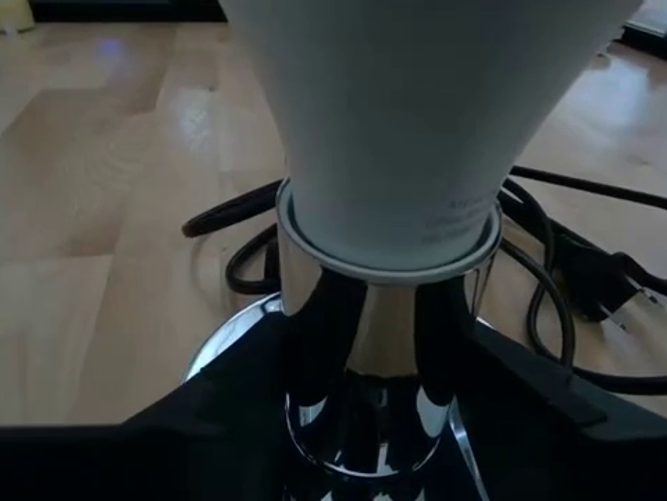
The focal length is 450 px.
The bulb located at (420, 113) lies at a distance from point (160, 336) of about 13 centimetres.
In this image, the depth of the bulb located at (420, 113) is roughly 5 centimetres.
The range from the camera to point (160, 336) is 16 centimetres.
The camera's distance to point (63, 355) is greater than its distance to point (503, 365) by 7 centimetres.
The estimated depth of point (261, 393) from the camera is 8 centimetres.
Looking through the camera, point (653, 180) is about 27 centimetres away.
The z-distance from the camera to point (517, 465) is 7 centimetres.
